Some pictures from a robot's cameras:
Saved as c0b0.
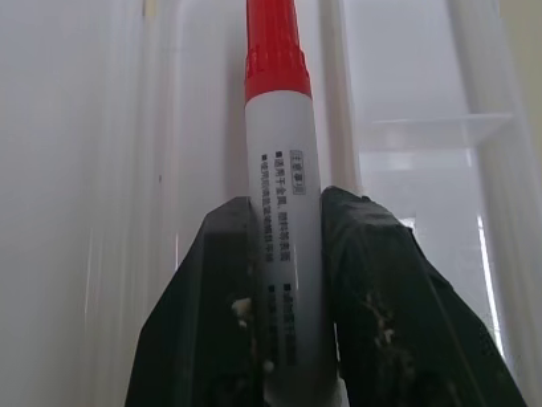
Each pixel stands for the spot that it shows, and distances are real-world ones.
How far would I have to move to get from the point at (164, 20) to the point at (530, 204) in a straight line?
Estimated: 10.9 cm.
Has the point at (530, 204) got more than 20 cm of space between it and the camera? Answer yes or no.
No
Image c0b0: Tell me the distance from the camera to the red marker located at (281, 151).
That's 9.3 cm.
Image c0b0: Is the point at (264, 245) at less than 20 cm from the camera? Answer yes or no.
Yes
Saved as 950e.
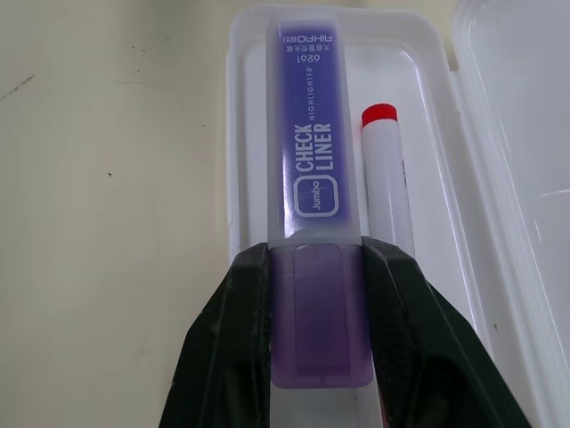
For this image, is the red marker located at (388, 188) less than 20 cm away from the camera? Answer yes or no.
Yes
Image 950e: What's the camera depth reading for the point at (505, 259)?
I'd estimate 12.4 cm.
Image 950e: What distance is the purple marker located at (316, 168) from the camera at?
Maybe 9.3 cm.
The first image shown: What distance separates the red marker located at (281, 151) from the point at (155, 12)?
~7.8 cm
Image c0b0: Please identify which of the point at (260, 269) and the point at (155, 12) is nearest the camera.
That's the point at (260, 269).
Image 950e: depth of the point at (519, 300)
The point at (519, 300) sits about 11.9 cm away.
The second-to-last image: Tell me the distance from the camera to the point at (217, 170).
Roughly 13.5 cm.
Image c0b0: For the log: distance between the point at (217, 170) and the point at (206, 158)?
Straight line: 0.5 cm.
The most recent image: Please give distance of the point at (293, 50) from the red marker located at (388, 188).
approx 5.9 cm
